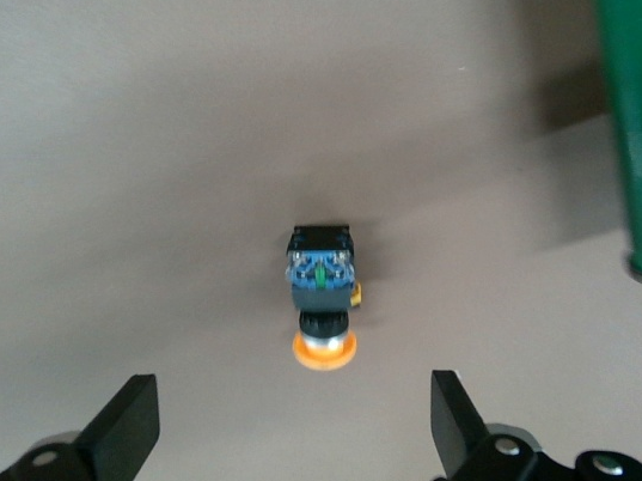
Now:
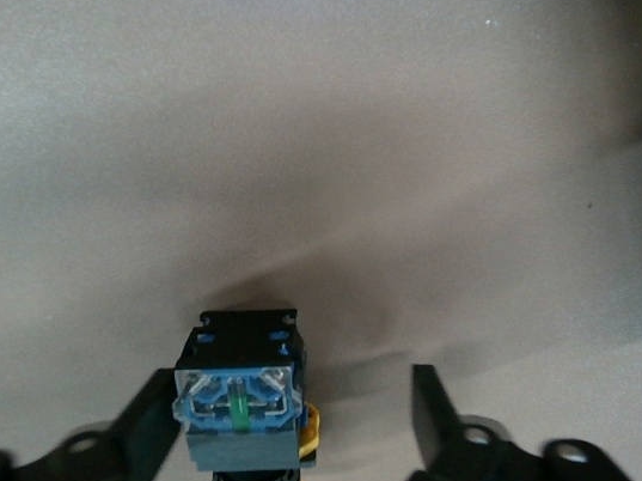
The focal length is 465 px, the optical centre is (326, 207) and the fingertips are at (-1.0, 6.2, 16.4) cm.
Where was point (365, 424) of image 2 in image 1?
[385, 296]
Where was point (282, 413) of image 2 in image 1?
[343, 279]
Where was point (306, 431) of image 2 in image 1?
[354, 292]
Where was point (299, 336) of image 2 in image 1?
[351, 240]
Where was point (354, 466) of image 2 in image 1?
[377, 321]
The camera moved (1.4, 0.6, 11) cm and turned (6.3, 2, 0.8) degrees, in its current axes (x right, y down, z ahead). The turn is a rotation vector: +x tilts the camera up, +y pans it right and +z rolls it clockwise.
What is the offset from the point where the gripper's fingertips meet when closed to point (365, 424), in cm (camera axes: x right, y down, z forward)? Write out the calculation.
Match in image 1: (385, 296)
Lens distortion: small
With the camera's turn undone = (385, 296) rotated by (-6.3, -2, -0.8) degrees = (372, 349)
Disparity in y = 349 - 424 = -75 px
Pixels from centre = 349 - 207 = 142 px
Depth = (focal length · move down - pixels from centre · move ahead) / disparity = (465 · 0.6 - 142 · 11) / (-75) = (279 - 1562) / (-75) = -1283 / (-75) = 17.1 cm
Right of the camera = (x - centre x) · depth / focal length = (365 - 326) · 17.1 / 465 = 1.4 cm
Down from the camera = (y - centre y) · depth / focal length = (424 - 207) · 17.1 / 465 = 8.0 cm
Offset = (right, down, depth) - fingertips = (1.4, 8.0, 17.1) - (-1.0, 6.2, 16.4) = (2.4, 1.8, 0.7) cm
Would closing now pinch that exact spot? no
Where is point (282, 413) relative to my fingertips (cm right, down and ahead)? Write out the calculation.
Match in image 1: (343, 279)
Lens distortion: small
With the camera's turn undone = (343, 279) rotated by (-6.3, -2, -0.8) degrees = (328, 332)
Disparity in y = 332 - 413 = -81 px
Pixels from centre = 332 - 207 = 125 px
Depth = (focal length · move down - pixels from centre · move ahead) / disparity = (465 · 0.6 - 125 · 11) / (-81) = (279 - 1375) / (-81) = -1096 / (-81) = 13.5 cm
Right of the camera = (x - centre x) · depth / focal length = (282 - 326) · 13.5 / 465 = -1.3 cm
Down from the camera = (y - centre y) · depth / focal length = (413 - 207) · 13.5 / 465 = 6.0 cm
Offset = (right, down, depth) - fingertips = (-1.3, 6.0, 13.5) - (-1.0, 6.2, 16.4) = (-0.3, -0.2, -2.9) cm
Would closing now pinch that exact spot? maybe
